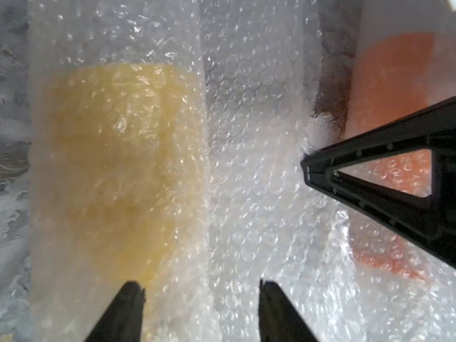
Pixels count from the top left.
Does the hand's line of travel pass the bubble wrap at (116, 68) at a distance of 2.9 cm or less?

nope

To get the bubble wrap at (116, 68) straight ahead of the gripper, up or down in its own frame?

It's up in the gripper's frame.

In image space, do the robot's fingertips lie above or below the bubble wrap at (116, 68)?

In the image, the robot's fingertips are below the bubble wrap at (116, 68).

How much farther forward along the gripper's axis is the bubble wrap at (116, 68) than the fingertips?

Still 2.6 in.

